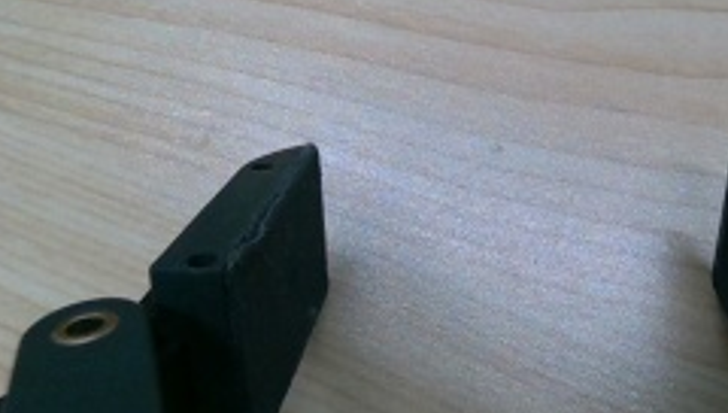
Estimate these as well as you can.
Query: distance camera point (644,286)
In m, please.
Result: 0.100
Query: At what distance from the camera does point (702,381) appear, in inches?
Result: 3.6
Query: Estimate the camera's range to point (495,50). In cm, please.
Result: 12.4
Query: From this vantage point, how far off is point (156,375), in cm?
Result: 6.1
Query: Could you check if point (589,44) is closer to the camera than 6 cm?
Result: No
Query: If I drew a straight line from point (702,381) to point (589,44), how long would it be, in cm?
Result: 6.5
